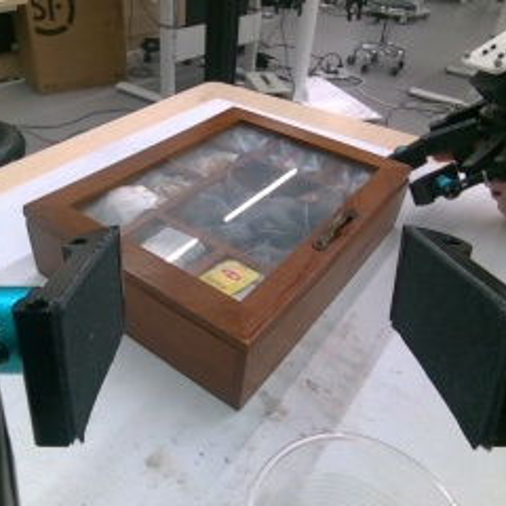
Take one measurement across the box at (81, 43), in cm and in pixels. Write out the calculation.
Actual size: about 53.4 cm
Edges: (19, 48), (122, 40)
Size in pixels = sqrt((122 - 19)^2 + (48 - 40)^2) = 103 px
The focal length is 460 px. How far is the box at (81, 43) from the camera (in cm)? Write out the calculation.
Distance = focal length * actual size / size in pixels = 460 * 53.4 / 103 = 238.5 cm
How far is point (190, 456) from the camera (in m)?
0.246
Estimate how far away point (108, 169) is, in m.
0.369
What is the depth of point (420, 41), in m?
3.605
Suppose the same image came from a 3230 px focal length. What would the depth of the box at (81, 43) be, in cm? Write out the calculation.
Distance = focal length * actual size / size in pixels = 3230 * 53.4 / 103 = 1674.6 cm
